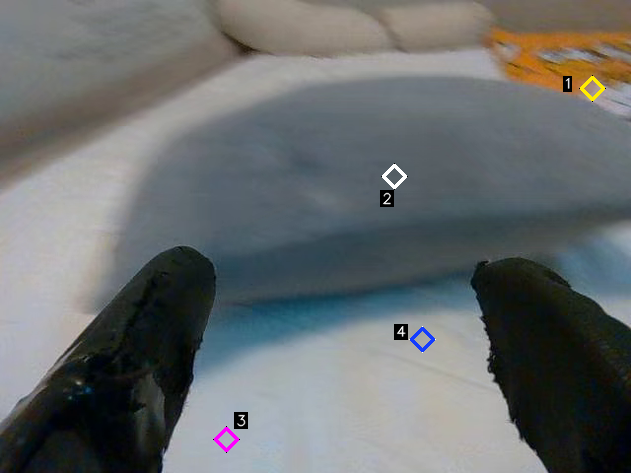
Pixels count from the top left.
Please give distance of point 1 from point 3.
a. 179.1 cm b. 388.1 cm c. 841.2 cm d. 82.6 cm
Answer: d. 82.6 cm
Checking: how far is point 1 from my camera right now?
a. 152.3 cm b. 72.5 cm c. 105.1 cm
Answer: b. 72.5 cm
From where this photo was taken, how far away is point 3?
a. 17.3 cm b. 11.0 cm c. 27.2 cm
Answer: c. 27.2 cm
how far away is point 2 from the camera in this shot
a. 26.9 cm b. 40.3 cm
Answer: a. 26.9 cm
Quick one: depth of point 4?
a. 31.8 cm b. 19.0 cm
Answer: a. 31.8 cm
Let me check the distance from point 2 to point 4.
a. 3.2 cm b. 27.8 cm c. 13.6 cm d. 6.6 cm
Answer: c. 13.6 cm
